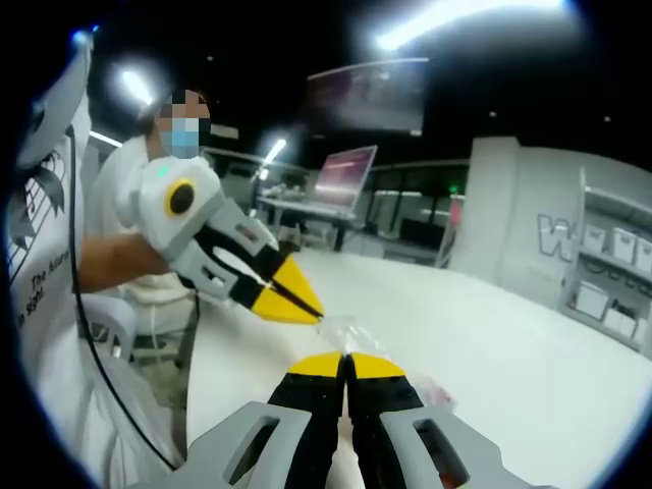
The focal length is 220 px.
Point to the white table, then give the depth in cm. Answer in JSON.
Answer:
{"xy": [509, 346], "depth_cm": 26.3}

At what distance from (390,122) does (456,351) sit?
70.4 centimetres

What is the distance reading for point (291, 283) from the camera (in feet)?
0.489

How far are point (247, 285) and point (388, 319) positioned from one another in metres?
0.246

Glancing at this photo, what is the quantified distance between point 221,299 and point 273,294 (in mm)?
40

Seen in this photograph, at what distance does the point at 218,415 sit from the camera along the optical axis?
0.284 ft

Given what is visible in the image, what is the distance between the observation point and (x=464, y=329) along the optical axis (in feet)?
1.075

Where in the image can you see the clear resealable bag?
[357, 333]

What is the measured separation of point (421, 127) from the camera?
0.572 meters

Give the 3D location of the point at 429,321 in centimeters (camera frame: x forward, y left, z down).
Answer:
(34.6, -16.1, 12.6)

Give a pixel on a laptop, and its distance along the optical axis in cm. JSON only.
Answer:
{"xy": [346, 168], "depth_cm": 79.0}

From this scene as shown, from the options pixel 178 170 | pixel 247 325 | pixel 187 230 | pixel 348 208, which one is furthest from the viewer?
pixel 348 208

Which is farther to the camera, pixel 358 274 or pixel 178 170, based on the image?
pixel 358 274

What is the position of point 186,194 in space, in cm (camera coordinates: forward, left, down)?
(12.1, 11.0, -4.1)

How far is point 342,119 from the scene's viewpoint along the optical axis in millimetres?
746

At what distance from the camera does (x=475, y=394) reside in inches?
5.97

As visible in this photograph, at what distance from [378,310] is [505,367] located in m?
0.237

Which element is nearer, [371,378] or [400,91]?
[371,378]

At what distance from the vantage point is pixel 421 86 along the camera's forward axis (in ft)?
1.791

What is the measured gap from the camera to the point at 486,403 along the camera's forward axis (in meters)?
0.134
